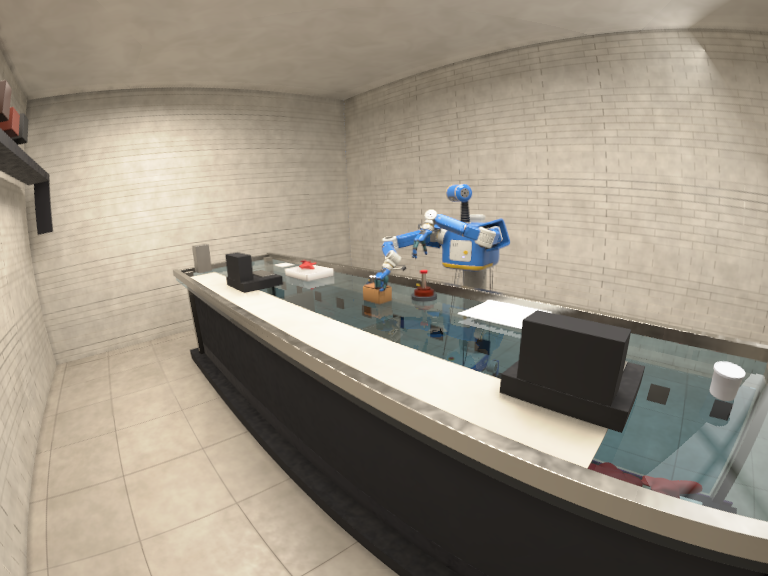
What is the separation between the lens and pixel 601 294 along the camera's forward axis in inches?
121.48

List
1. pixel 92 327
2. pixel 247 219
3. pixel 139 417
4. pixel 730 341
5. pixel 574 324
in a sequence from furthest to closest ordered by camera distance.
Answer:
pixel 247 219, pixel 92 327, pixel 139 417, pixel 730 341, pixel 574 324

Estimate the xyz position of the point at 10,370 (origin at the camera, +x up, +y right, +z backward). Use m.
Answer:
(-0.613, -2.776, -1.559)

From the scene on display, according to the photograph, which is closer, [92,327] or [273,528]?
[273,528]

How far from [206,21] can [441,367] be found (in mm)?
3192

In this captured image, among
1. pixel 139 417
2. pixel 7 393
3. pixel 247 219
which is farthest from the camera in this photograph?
pixel 247 219

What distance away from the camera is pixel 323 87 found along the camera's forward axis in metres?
4.523

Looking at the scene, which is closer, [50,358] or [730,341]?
[730,341]

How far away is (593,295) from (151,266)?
5003mm

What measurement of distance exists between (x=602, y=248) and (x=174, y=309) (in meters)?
4.952

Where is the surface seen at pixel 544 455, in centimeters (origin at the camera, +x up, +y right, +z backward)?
(-35.0, 33.6, -64.0)

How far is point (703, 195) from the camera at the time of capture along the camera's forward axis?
2.145 m

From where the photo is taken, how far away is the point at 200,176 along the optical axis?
4009 millimetres

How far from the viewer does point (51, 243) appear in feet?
9.232

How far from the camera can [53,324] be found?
2924 millimetres

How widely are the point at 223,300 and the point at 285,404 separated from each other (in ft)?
2.297

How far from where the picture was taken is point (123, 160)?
3.275 metres

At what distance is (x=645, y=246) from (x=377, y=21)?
3.203m

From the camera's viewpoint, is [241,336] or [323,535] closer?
[323,535]

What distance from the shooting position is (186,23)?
82.85 inches

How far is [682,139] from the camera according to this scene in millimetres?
2165

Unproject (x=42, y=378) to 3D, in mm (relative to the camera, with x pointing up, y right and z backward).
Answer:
(-891, -3363, -2295)

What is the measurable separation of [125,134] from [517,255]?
15.778 ft
